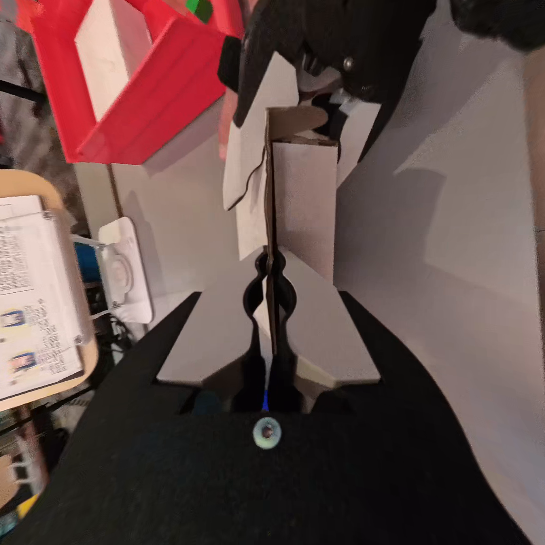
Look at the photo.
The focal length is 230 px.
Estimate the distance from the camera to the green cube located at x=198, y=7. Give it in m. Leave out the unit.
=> 0.266
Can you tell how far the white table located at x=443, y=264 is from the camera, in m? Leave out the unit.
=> 0.200
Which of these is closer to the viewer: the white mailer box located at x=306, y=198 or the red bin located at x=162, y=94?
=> white mailer box
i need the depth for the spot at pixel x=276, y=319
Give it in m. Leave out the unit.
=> 0.146
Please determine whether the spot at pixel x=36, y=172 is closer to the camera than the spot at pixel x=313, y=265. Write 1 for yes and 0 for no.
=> 0
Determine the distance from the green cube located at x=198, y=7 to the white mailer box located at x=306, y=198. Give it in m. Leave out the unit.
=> 0.306
